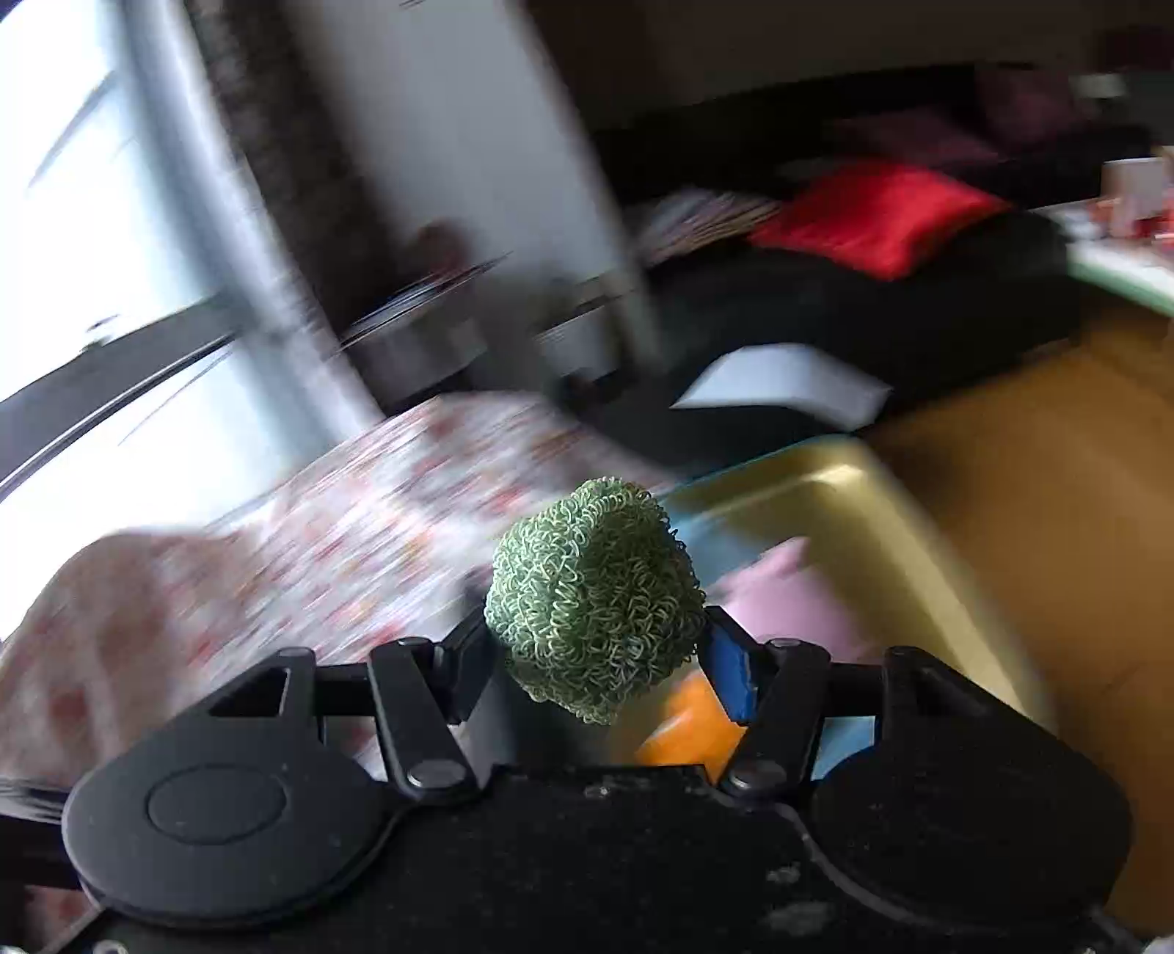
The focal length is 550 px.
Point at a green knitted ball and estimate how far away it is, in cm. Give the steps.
Pixel: (593, 604)
Edges: (506, 654), (685, 552)
Apparent size = √((685 - 506)² + (654 - 552)²) = 206 px
Physical size ≈ 5.0 cm
Depth = focal length · physical size / apparent size = 550 · 5.0 / 206 = 13.3 cm
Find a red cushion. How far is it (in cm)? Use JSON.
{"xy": [878, 216], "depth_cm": 84.5}
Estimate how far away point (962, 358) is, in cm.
90.9
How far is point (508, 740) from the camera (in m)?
0.213
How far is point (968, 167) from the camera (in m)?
1.322
